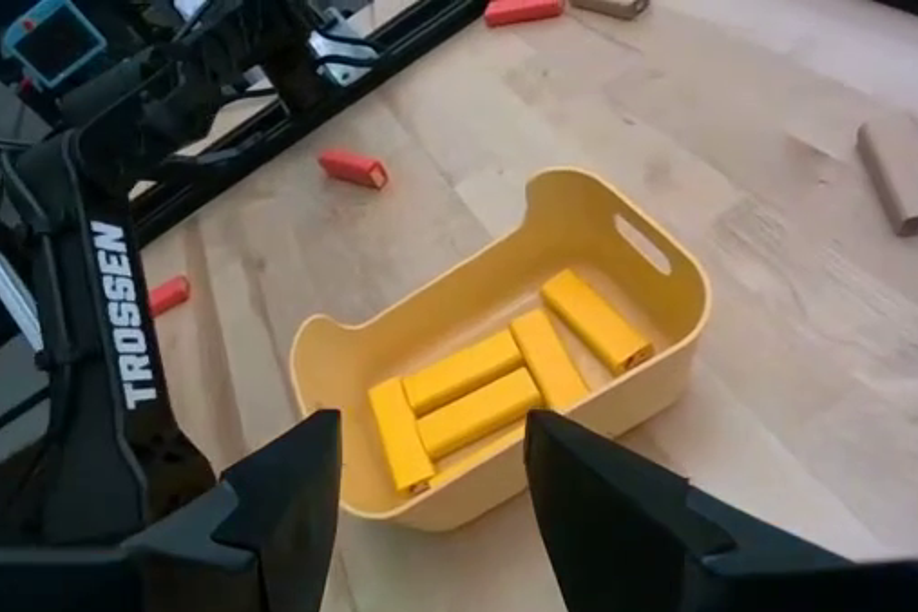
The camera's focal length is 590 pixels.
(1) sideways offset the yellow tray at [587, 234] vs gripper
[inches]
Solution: right 4.4
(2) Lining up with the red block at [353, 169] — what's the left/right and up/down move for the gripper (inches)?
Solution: left 1.5; up 0.2
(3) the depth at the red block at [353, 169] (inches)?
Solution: 20.6
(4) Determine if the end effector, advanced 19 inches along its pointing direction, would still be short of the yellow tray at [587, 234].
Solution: No.
